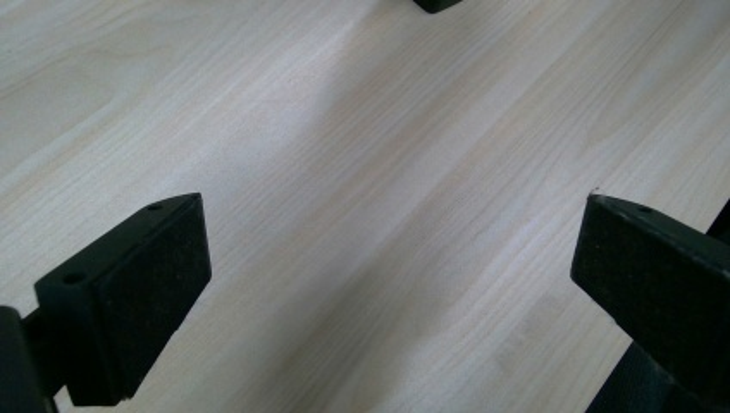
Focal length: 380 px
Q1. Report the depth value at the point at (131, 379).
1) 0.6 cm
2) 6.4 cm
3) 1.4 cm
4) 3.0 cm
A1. 2)

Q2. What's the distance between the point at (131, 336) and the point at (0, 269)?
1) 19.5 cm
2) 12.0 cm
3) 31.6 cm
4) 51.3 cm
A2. 2)

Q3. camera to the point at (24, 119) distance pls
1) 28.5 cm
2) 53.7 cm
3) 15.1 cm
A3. 3)

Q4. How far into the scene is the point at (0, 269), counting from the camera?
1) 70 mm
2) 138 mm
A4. 2)

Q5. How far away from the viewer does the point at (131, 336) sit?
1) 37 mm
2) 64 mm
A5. 2)

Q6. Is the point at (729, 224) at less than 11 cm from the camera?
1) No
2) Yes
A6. 1)

